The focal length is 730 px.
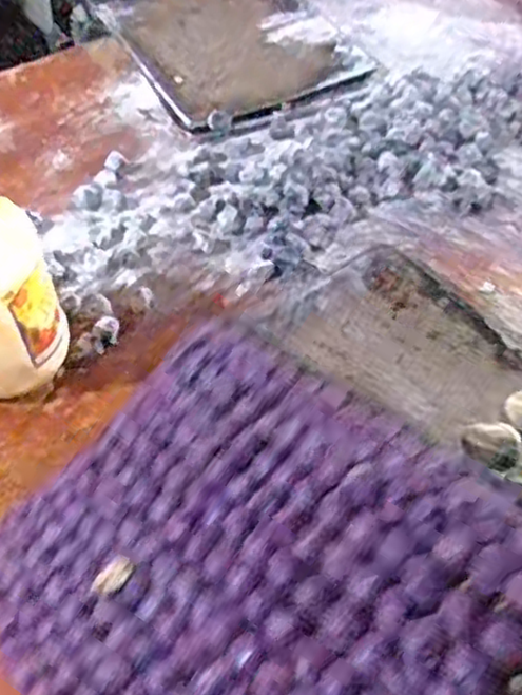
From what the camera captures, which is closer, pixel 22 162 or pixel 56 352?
pixel 56 352

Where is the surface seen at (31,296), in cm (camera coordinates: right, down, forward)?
(-23.5, -5.1, 74.2)

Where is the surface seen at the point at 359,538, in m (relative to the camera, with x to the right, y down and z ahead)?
(0.062, 0.121, 0.454)

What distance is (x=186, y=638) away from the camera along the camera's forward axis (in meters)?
0.466

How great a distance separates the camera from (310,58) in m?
1.259

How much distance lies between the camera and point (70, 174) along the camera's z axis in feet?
3.581

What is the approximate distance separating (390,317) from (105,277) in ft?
1.182

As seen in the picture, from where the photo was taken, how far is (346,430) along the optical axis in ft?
1.687

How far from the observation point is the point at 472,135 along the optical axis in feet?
3.582

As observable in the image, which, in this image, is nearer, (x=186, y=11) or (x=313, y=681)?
(x=313, y=681)

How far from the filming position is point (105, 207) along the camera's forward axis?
1.020m

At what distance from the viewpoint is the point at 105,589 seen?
0.516 m

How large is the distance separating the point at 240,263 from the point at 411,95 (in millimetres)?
410

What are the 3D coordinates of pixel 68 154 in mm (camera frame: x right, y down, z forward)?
(-292, -289, 1119)

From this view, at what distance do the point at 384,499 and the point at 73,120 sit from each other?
0.922 meters

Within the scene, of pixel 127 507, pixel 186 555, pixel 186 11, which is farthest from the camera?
pixel 186 11

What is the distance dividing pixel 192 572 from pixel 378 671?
15.5 centimetres

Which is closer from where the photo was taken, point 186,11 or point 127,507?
point 127,507

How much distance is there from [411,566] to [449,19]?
107.8 cm

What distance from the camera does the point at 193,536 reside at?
52.2 cm

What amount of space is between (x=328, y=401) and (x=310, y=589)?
5.75 inches

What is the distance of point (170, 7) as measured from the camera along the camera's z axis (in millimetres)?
1364

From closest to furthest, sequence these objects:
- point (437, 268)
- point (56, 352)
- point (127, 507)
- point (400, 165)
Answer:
point (127, 507) → point (56, 352) → point (437, 268) → point (400, 165)
